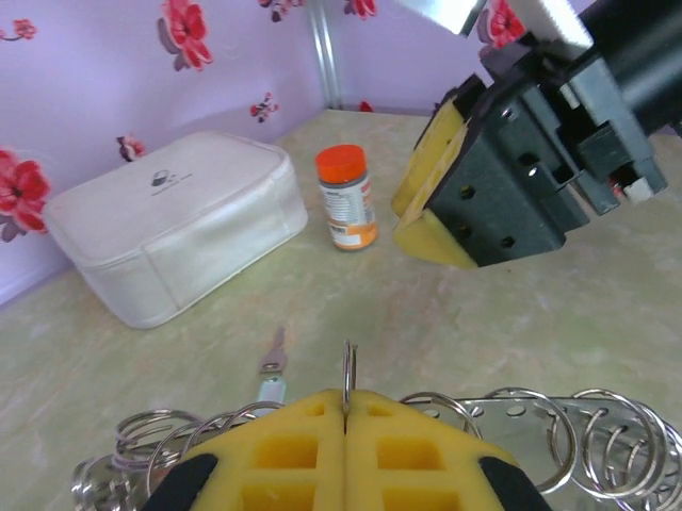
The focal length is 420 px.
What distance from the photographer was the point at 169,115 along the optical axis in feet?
2.122

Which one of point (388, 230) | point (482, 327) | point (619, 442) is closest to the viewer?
point (619, 442)

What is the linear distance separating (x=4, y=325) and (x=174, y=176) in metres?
0.265

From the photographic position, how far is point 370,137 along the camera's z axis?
727 mm

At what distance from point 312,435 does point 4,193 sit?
1.993 feet

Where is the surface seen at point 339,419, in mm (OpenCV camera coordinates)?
(0, 30, 76)

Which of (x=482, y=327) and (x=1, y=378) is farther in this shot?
(x=1, y=378)

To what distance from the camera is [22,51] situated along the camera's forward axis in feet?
1.601

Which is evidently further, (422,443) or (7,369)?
(7,369)

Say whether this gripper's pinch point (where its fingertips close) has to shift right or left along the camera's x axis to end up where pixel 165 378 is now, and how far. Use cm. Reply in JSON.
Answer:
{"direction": "left", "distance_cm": 16.1}

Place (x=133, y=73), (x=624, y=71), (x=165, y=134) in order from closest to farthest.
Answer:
1. (x=624, y=71)
2. (x=133, y=73)
3. (x=165, y=134)

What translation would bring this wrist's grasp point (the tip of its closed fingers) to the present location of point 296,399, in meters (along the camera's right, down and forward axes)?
(-0.037, 0.087, 0.243)

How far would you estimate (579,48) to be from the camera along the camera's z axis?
14.1 cm

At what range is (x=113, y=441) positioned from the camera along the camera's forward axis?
337 mm

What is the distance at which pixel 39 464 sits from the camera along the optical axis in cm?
33.2

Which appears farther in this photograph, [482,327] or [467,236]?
[482,327]

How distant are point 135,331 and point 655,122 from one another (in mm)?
456

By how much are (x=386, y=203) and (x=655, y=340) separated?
12.62 inches

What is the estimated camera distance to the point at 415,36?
29.17 inches

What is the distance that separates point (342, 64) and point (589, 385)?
76.9 centimetres

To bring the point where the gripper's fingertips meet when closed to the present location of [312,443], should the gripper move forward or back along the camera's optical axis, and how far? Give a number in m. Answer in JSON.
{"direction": "back", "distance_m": 0.025}

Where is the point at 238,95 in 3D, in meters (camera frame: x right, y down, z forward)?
(-0.181, -0.282, 0.735)

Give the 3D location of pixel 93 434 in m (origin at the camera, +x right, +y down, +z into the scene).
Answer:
(-0.207, 0.150, 0.346)

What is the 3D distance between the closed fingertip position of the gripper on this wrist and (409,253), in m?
0.111

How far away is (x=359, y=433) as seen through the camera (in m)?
0.070

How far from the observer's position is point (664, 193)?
458mm

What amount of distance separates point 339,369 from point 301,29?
0.707 m
